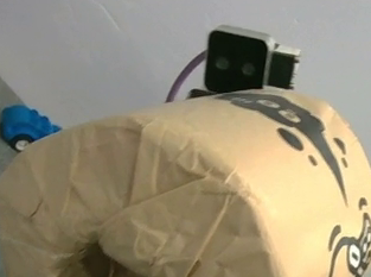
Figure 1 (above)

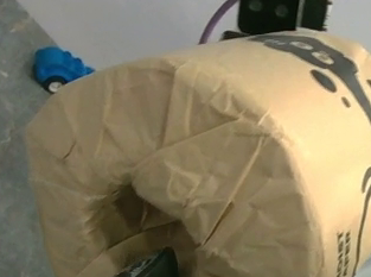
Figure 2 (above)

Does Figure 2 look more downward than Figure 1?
Yes
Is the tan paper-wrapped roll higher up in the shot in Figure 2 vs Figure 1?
Yes
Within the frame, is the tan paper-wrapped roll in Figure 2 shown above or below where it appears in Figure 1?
Above
